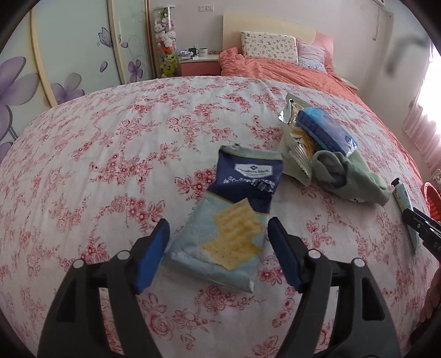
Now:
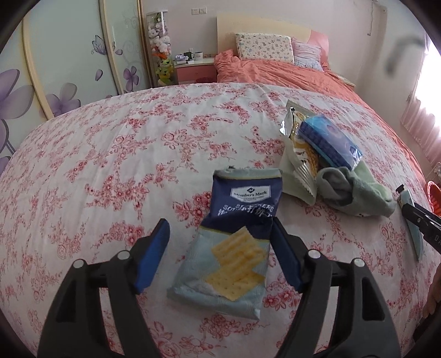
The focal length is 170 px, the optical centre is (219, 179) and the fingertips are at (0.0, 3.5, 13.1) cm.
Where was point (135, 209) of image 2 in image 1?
[138, 183]
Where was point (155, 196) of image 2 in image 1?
[158, 172]
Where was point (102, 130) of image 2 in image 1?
[108, 115]
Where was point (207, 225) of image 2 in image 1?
[213, 191]
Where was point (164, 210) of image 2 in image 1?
[166, 185]
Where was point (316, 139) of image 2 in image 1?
[313, 127]
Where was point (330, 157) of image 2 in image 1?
[325, 144]
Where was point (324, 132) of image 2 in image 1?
[320, 121]
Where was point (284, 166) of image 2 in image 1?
[282, 150]
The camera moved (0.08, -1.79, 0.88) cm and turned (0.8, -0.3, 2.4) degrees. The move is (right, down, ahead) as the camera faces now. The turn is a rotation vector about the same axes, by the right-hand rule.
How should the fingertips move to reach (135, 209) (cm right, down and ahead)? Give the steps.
Match in image 1: (138, 183)
Lens distortion: too large to triangulate
Estimated depth ≈ 13.8 cm
Right of the camera ≈ -7.5 cm
Down from the camera ≈ 2.7 cm
From the fingertips = (right, down, depth) - fingertips = (-7.5, 2.7, 13.8) - (0.0, 3.5, 13.1) = (-7.5, -0.8, 0.7) cm
If I closed now, would that point be between the fingertips? no
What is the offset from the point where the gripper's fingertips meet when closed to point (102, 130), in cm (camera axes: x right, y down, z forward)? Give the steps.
Match in image 1: (108, 115)
Lens distortion: too large to triangulate
Estimated depth ≈ 22.5 cm
Right of the camera ≈ -19.5 cm
Down from the camera ≈ -8.2 cm
From the fingertips = (right, down, depth) - fingertips = (-19.5, -8.2, 22.5) - (0.0, 3.5, 13.1) = (-19.5, -11.7, 9.4) cm
If I closed now, would that point be between the fingertips? no
